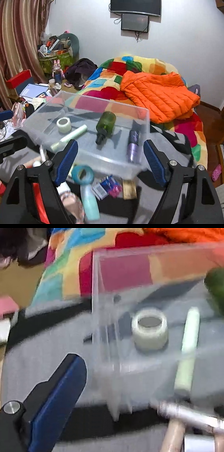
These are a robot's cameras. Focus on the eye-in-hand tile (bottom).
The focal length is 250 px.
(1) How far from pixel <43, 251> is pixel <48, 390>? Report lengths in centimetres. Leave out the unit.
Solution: 90.7
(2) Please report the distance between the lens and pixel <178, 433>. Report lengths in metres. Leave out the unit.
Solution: 0.183
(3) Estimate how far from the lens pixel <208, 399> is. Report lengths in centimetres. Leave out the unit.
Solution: 21.2
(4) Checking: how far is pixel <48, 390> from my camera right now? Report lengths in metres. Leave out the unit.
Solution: 0.094
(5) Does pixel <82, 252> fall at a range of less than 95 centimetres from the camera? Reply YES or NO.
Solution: YES
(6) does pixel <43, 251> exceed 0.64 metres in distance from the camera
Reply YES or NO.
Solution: YES
